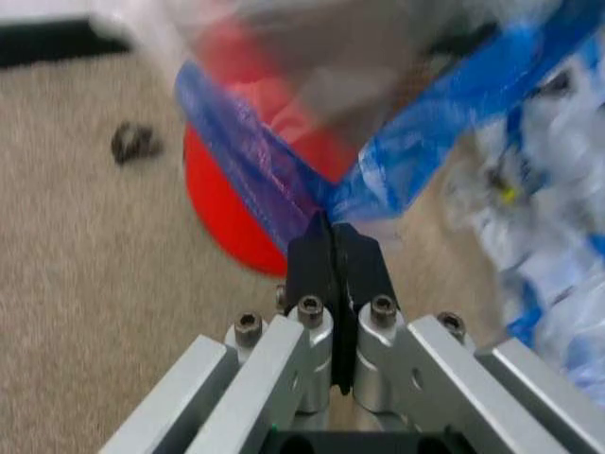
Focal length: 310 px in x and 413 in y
From where the picture was taken, pixel 482,219 is about 54.7 cm away.
Behind pixel 35,240, at a greater camera distance, sits pixel 532,198, by 22.3 cm.
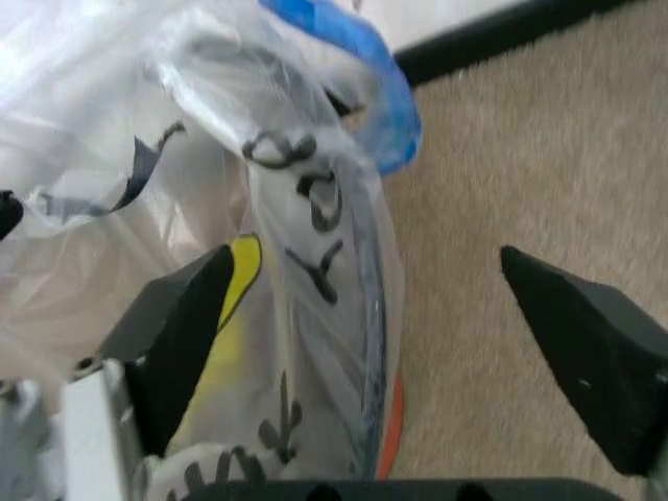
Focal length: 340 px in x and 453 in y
From where the picture was taken, pixel 521,240 is about 35.1 cm away.
Behind pixel 493,308, at a greater camera distance, sits pixel 476,111, by 6.7 cm.
